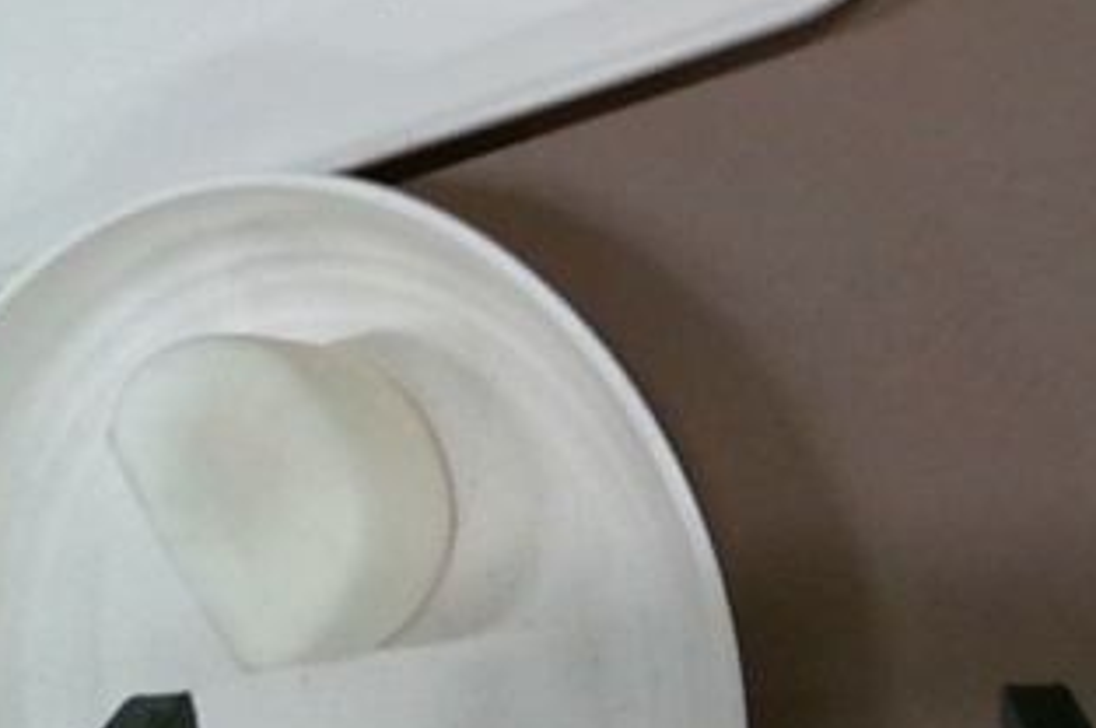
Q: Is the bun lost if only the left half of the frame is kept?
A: No
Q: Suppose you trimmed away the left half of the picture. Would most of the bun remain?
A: No
